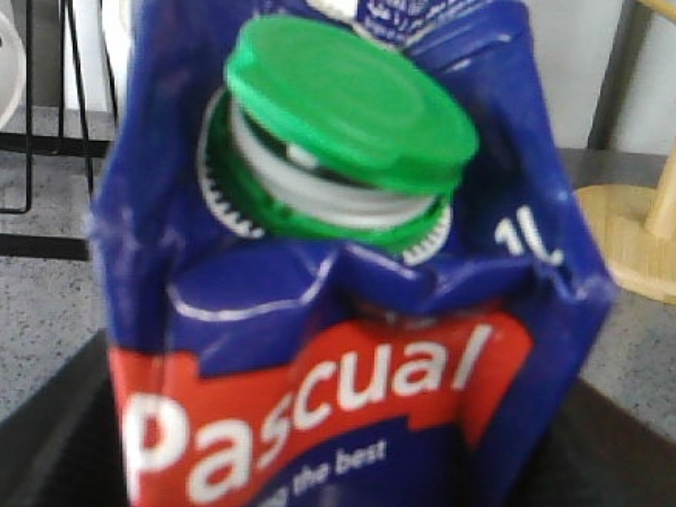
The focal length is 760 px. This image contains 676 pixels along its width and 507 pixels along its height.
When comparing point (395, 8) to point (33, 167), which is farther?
point (33, 167)

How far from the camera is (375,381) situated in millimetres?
84

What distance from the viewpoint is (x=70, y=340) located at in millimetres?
369

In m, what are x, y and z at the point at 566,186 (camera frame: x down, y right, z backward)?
(-0.008, 0.027, -0.090)

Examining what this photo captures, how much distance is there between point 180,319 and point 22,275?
1.209 feet

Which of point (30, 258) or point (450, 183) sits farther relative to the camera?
point (30, 258)

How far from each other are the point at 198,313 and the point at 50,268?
14.65 inches

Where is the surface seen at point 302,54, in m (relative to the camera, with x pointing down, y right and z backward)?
(-0.022, -0.004, -0.083)

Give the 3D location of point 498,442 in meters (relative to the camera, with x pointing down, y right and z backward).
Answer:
(0.021, 0.018, -0.091)

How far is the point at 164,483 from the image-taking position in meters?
0.074

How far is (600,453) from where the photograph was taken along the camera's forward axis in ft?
0.254

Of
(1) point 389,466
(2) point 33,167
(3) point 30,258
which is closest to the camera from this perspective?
(1) point 389,466

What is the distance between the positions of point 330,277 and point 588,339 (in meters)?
0.029

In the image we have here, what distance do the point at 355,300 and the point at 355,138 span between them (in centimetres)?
1.7

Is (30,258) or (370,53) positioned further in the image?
(30,258)

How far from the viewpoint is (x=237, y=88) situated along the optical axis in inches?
3.06

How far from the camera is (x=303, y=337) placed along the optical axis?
76 millimetres

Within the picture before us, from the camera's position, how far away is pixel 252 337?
0.072 m

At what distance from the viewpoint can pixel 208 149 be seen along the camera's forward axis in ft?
0.269

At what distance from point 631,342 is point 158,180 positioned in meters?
0.377

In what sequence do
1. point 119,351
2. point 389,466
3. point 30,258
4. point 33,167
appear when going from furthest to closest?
point 33,167, point 30,258, point 389,466, point 119,351

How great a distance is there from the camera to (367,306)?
7.9 cm

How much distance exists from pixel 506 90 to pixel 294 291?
0.042 m
